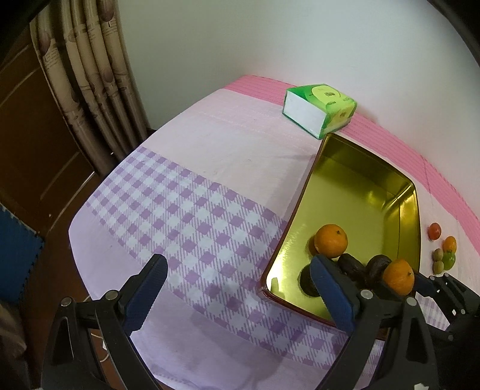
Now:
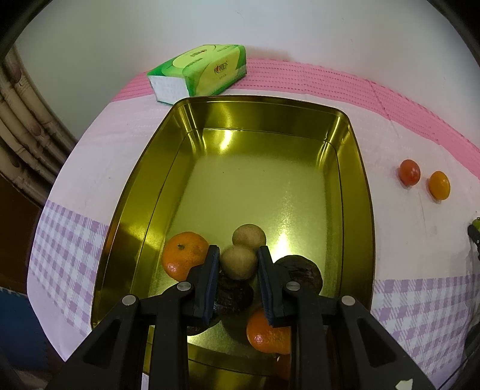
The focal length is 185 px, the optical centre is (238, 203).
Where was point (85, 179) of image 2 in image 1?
[209, 148]
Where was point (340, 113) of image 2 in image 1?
[411, 183]
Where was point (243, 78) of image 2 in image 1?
[346, 125]
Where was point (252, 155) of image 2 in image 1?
[359, 190]
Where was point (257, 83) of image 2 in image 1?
[357, 135]
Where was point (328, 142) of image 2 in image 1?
[396, 198]
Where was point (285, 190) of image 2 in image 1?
[374, 218]
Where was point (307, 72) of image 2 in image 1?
[386, 137]
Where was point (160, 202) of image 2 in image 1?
[302, 198]
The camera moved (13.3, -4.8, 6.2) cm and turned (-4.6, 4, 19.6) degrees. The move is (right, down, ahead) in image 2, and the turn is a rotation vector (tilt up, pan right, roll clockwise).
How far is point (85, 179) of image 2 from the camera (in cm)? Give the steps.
Match in image 1: (209, 148)
Lens distortion: too large to triangulate
Depth ~ 20.2 cm
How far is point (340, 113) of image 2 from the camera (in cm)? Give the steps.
Match in image 1: (411, 183)
Lens distortion: too large to triangulate
Depth ~ 14.2 cm
